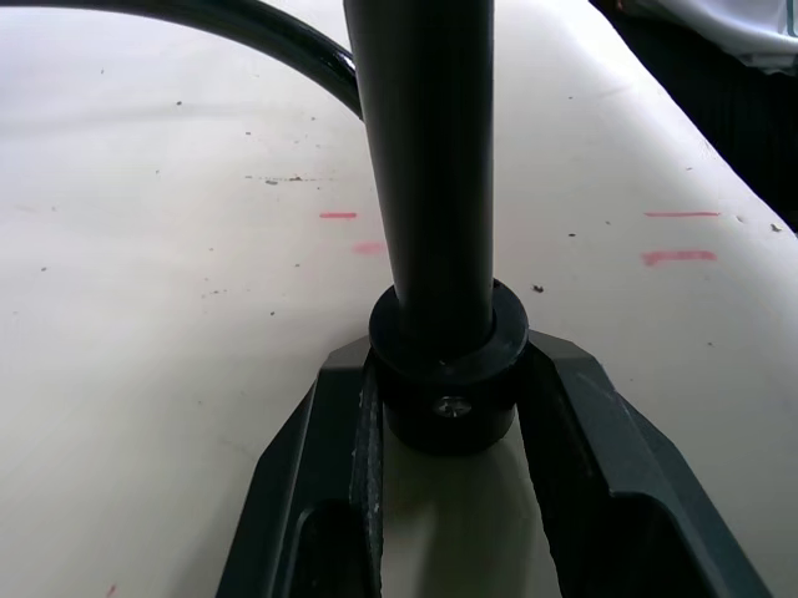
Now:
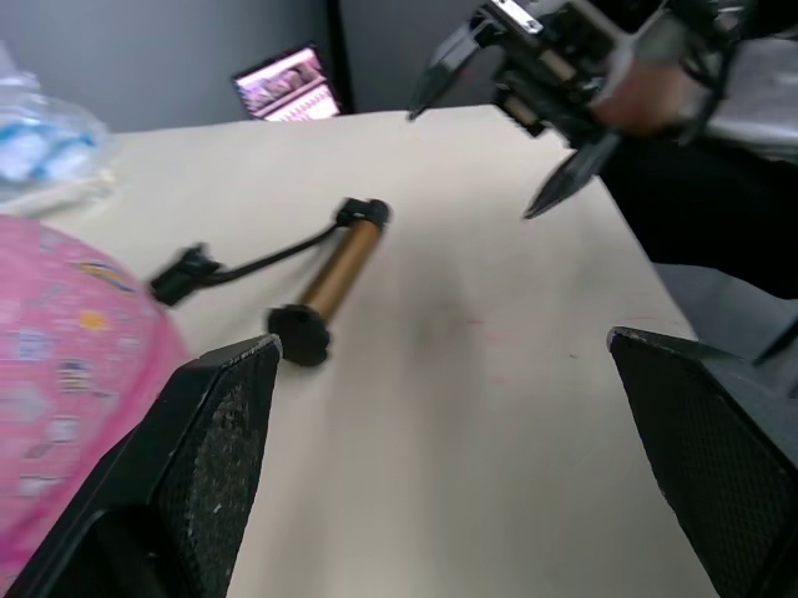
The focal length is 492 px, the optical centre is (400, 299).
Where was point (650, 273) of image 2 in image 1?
[686, 144]
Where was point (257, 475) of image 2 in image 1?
on the gripper
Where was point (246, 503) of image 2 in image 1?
on the gripper
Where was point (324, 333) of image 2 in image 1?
out of view
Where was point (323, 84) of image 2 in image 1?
out of view
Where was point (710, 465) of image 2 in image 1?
on the gripper
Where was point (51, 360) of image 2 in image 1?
out of view
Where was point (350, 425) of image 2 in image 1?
out of view
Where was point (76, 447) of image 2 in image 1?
out of view
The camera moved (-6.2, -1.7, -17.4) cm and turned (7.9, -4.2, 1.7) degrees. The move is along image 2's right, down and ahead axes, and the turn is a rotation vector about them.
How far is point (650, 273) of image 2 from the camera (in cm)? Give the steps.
In image 1: (686, 144)
Lens distortion: small
Corrected for the turn = (686, 144) rotated by (-7.9, 4.2, -1.7) degrees = (721, 202)
Shift in x = 721 - 650 = 71 px
Pixels from centre = 721 - 400 = 321 px
Depth = (focal length * move right - pixels from centre * move ahead) / shift = (492 * (-6.2) - 321 * (-17.4)) / 71 = (-3050.4 - (-5585.4)) / 71 = 2535 / 71 = 35.7 cm
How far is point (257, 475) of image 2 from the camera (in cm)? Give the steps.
In image 1: it moves with the camera, so can't triangulate
Estimated depth: about 8.5 cm
